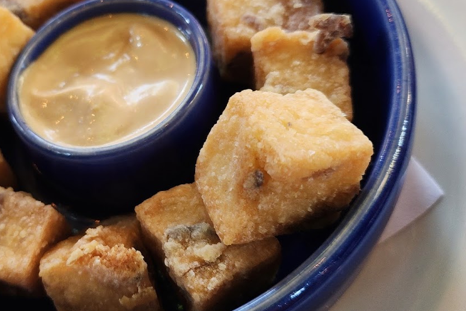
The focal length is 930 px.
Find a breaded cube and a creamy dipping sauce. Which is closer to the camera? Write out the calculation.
Breaded cube: at (278, 164), depth ≈ 23.6 cm
Creamy dipping sauce: at (107, 80), depth ≈ 30.8 cm
Comparison: 23.6 < 30.8
Closer: breaded cube
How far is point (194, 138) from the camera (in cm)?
28.9
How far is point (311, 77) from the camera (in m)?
0.28
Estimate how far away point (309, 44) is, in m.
0.28
